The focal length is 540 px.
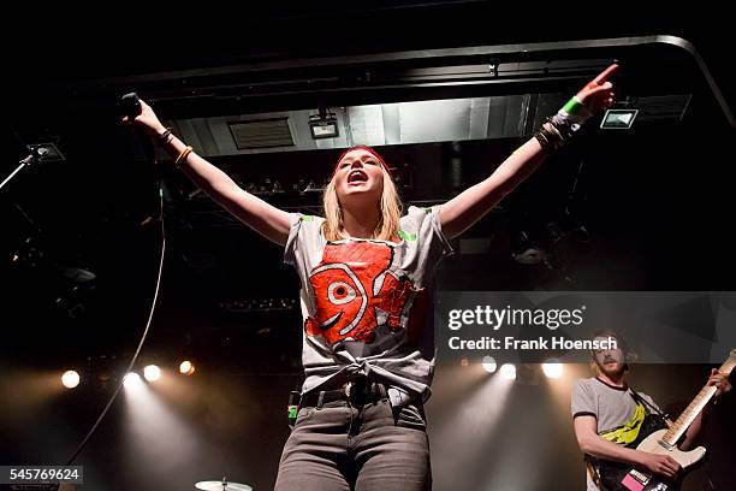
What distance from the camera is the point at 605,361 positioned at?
3.86 m

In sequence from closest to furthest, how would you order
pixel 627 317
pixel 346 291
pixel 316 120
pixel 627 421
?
1. pixel 346 291
2. pixel 627 421
3. pixel 316 120
4. pixel 627 317

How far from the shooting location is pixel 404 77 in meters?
3.58

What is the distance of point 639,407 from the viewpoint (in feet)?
11.9

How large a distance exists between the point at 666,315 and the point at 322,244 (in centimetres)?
555

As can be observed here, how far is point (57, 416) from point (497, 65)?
6.61m

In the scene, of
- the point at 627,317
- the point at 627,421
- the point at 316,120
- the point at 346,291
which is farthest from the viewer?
the point at 627,317

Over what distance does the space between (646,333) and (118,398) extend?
21.8 feet

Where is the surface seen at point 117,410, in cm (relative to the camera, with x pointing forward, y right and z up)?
(712, -332, -219)

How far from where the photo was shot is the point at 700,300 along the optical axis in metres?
5.92

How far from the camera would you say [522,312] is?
242 inches

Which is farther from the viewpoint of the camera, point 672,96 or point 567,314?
point 567,314

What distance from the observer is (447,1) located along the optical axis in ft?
10.6

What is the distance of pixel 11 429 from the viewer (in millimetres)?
6059

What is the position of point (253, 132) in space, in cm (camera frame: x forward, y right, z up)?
(436, -93, 91)

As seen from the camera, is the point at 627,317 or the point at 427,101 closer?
the point at 427,101

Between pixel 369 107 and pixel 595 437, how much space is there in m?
2.69

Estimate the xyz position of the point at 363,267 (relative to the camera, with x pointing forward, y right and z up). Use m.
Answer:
(1.61, -0.01, -0.07)

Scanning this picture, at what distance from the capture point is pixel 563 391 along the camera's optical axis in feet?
21.4

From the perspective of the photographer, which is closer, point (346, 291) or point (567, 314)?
point (346, 291)

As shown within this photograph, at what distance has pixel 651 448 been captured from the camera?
3.38 metres

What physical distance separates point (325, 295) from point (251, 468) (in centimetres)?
598

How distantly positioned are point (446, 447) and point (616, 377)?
129 inches
